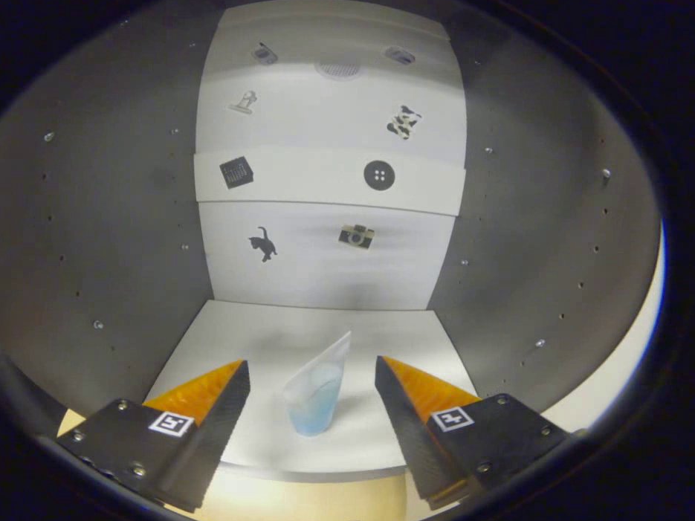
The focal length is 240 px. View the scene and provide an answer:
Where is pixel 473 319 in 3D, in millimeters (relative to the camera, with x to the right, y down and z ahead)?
(155, 78, 261)

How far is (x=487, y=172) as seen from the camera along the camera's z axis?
0.237 meters

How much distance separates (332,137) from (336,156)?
1.09 inches

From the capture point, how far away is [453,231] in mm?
328

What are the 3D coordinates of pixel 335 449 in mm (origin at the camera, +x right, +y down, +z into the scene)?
(-2, 181, 145)

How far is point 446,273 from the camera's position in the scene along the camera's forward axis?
342mm

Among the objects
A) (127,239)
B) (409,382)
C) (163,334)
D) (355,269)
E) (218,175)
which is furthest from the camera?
(355,269)

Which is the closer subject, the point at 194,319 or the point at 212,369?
the point at 212,369

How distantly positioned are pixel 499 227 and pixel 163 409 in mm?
315

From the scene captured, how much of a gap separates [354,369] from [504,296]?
183 millimetres

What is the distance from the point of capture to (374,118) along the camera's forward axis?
0.251 metres

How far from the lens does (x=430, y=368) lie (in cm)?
25.1

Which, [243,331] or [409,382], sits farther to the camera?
[243,331]

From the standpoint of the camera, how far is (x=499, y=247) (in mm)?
226

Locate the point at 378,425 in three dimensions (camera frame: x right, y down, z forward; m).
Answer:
(0.036, 0.172, 0.174)

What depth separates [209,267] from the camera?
0.318 metres

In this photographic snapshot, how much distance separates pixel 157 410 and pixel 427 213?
347 millimetres

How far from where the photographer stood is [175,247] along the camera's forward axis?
225 mm

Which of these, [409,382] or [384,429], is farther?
[384,429]

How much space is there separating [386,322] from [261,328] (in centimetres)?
17.0

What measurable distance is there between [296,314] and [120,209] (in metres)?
0.263

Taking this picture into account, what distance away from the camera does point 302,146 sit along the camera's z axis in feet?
0.850

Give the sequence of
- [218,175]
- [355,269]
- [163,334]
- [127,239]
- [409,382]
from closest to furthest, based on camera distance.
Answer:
[409,382]
[127,239]
[163,334]
[218,175]
[355,269]
